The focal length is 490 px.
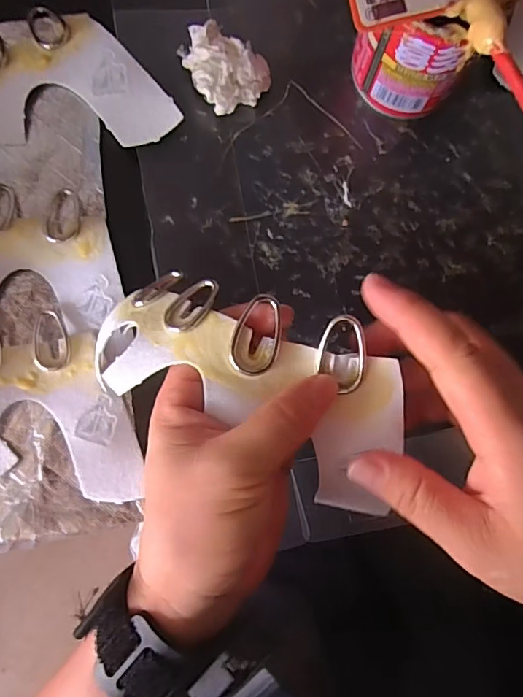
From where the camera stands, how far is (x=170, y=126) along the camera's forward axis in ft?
0.893

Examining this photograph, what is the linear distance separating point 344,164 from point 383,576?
0.243 meters

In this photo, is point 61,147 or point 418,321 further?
point 61,147

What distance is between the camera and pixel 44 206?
0.923ft

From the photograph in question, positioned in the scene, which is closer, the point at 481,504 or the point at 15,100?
the point at 481,504

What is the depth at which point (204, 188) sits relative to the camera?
283mm

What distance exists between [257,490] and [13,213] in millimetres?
217

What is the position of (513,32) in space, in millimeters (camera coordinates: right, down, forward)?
(146, -183, 284)

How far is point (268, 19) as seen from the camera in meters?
0.295

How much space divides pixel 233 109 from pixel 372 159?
0.280 ft

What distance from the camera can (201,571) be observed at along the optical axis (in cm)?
17.7

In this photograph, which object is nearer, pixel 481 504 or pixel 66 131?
pixel 481 504

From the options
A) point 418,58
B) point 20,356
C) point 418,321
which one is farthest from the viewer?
point 20,356

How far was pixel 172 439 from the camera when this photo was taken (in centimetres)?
19.3

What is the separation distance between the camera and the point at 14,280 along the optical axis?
278 millimetres

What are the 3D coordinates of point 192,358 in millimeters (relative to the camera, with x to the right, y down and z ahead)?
(-29, 4, 204)

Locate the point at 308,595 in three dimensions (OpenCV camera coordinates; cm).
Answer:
(2.7, 14.5, 28.6)

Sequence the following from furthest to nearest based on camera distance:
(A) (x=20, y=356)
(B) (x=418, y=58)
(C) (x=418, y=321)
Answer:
(A) (x=20, y=356), (B) (x=418, y=58), (C) (x=418, y=321)

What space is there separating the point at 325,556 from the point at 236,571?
0.133 m

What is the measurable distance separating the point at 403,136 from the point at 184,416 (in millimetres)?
212

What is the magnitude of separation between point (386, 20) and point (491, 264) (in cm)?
13.9

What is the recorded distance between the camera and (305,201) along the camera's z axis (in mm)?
284

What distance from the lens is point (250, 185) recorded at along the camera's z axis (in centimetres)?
28.4
